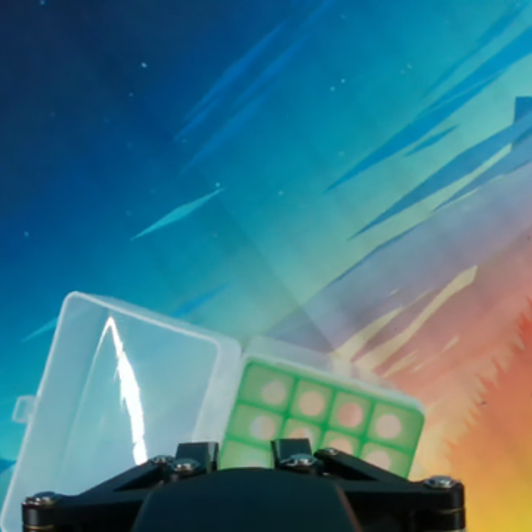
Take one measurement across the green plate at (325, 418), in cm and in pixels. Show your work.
Actual size: about 8.3 cm
Edge pixels: (233, 408), (413, 453)
Size in pixels = sqrt((413 - 233)^2 + (453 - 408)^2) = 186 px
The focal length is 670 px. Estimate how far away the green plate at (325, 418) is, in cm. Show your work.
Depth = focal length * actual size / size in pixels = 670 * 8.3 / 186 = 29.9 cm
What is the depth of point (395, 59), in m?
0.428
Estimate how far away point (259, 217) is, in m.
0.431
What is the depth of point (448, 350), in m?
0.433
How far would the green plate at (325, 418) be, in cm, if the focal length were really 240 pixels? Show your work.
Depth = focal length * actual size / size in pixels = 240 * 8.3 / 186 = 10.7 cm
